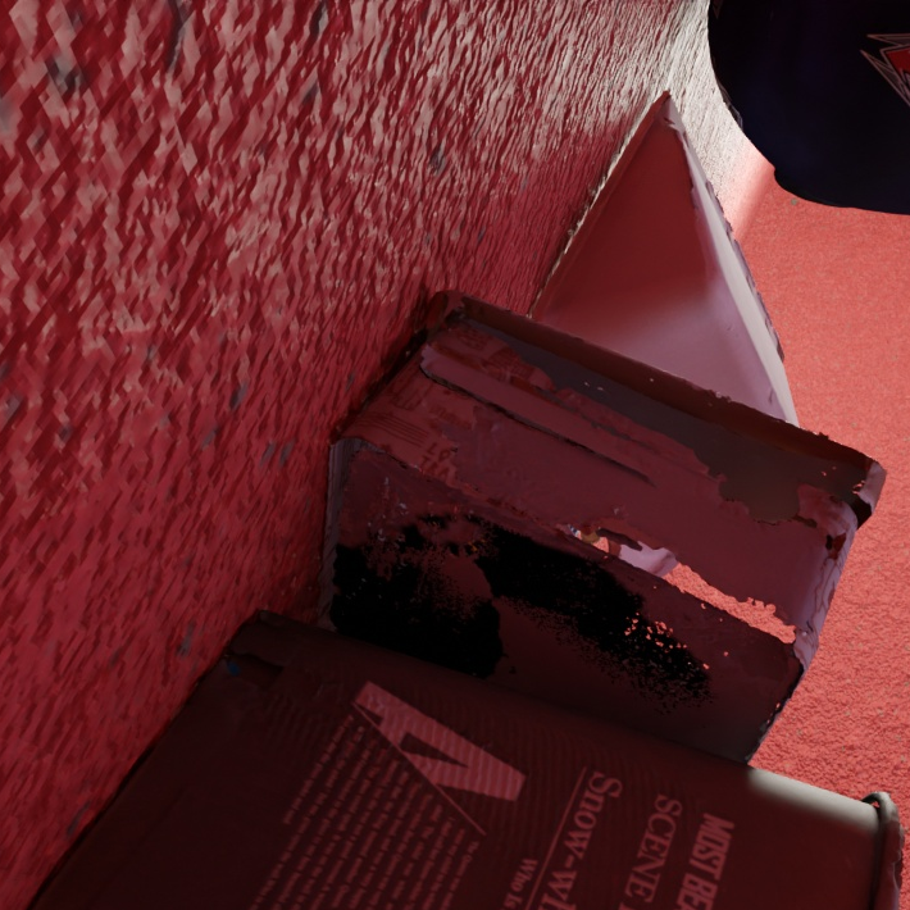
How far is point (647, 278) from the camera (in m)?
0.66
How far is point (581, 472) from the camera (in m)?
0.39
